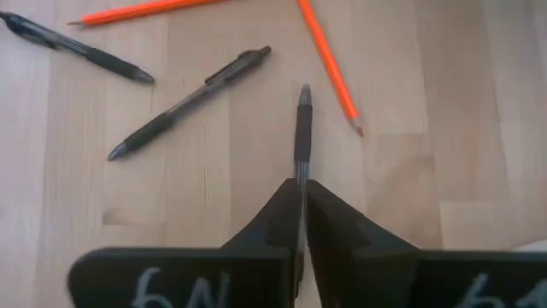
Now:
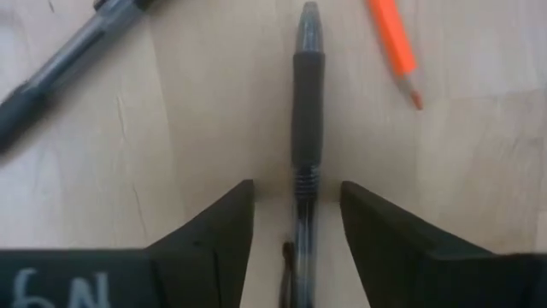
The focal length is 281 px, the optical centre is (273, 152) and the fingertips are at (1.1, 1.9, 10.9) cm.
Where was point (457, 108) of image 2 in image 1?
[383, 137]
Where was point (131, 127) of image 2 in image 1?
[210, 141]
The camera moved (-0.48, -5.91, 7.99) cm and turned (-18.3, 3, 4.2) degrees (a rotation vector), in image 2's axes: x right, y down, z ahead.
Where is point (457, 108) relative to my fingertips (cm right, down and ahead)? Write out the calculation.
In image 1: (383, 137)
Lens distortion: small
Corrected for the turn = (383, 137) rotated by (18.3, -3, -4.2) degrees = (369, 35)
Disparity in x = 369 - 457 = -88 px
Pixels from centre = 369 - 273 = 96 px
Depth = (focal length * move right - pixels from centre * move ahead) / disparity = (281 * (-0.48) - 96 * 7.99) / (-88) = (-134.88 - 767.04) / (-88) = -901.92 / (-88) = 10.2 cm
Right of the camera = (x - centre x) * depth / focal length = (457 - 273) * 10.2 / 281 = 6.7 cm
Down from the camera = (y - centre y) * depth / focal length = (108 - 152) * 10.2 / 281 = -1.6 cm
From the fingertips = (right, down, depth) - fingertips = (6.7, -1.6, 10.2) - (1.1, 1.9, 10.9) = (5.6, -3.5, -0.7) cm
Would the fingertips close on that exact spot? no
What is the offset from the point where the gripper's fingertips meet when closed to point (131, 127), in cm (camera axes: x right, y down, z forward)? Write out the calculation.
In image 1: (210, 141)
Lens distortion: small
Corrected for the turn = (210, 141) rotated by (18.3, -3, -4.2) degrees = (185, 52)
Disparity in y = 52 - 127 = -75 px
Pixels from centre = 52 - 152 = -100 px
Depth = (focal length * move down - pixels from centre * move ahead) / disparity = (281 * (-5.91) - (-100) * 7.99) / (-75) = (-1660.71 - (-799)) / (-75) = -861.71 / (-75) = 11.5 cm
Right of the camera = (x - centre x) * depth / focal length = (131 - 273) * 11.5 / 281 = -5.8 cm
Down from the camera = (y - centre y) * depth / focal length = (127 - 152) * 11.5 / 281 = -1.0 cm
From the fingertips = (right, down, depth) - fingertips = (-5.8, -1.0, 11.5) - (1.1, 1.9, 10.9) = (-6.9, -2.9, 0.6) cm
Would the fingertips close on that exact spot? no
